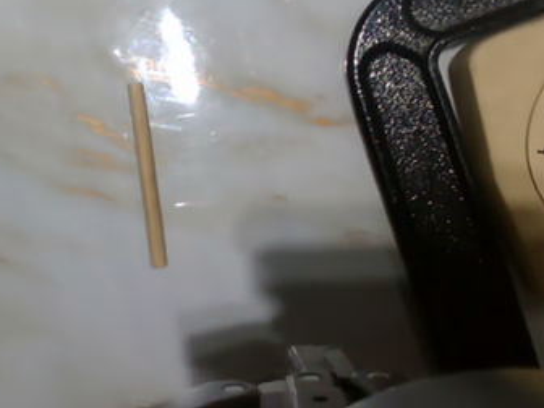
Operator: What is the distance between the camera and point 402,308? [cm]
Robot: That's 41.1 centimetres.
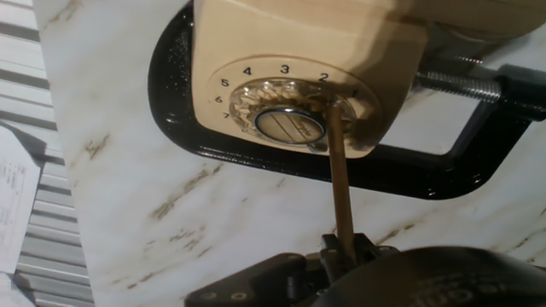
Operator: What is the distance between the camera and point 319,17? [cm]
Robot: That's 17.5 centimetres.
